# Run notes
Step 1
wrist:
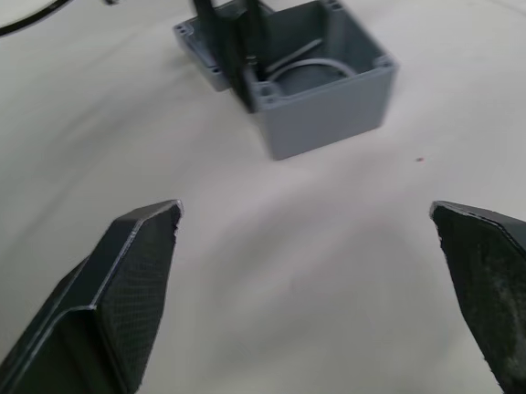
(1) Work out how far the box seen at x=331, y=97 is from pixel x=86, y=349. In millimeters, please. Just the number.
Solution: 153
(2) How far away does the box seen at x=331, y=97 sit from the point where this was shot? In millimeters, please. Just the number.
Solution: 178
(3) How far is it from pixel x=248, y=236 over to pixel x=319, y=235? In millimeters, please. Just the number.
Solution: 34
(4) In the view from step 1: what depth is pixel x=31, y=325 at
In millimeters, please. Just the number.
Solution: 58
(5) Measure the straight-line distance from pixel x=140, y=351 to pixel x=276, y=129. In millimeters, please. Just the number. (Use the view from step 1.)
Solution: 130
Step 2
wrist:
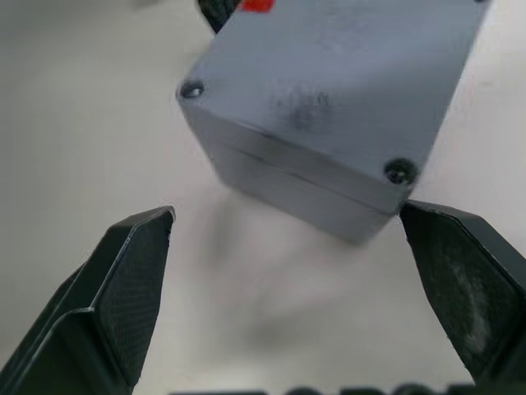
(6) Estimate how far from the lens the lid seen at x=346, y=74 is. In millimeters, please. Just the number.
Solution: 87
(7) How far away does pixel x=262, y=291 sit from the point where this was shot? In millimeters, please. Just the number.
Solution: 122
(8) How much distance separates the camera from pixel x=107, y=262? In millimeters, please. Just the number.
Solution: 65
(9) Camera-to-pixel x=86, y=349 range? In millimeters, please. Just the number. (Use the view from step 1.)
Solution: 60
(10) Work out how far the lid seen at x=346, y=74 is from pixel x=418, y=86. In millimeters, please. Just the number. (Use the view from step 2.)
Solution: 19
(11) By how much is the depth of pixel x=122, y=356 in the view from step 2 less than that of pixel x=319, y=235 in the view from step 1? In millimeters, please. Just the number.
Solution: 107
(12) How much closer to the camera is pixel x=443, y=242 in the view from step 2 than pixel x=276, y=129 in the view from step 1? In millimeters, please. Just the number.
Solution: 103
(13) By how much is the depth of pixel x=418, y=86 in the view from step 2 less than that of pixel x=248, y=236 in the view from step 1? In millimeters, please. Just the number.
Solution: 91
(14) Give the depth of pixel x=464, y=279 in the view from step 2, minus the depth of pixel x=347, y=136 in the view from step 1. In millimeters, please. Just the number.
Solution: -134
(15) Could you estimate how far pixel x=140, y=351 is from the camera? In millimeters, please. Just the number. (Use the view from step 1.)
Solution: 73
